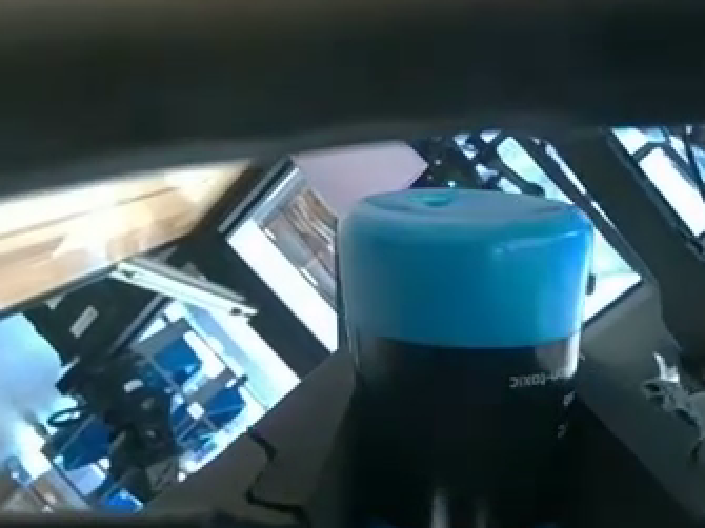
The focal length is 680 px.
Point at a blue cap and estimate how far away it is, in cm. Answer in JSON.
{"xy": [464, 257], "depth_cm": 7.5}
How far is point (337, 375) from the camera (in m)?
0.092
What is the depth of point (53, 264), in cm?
49.1
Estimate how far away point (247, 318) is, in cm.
71.1
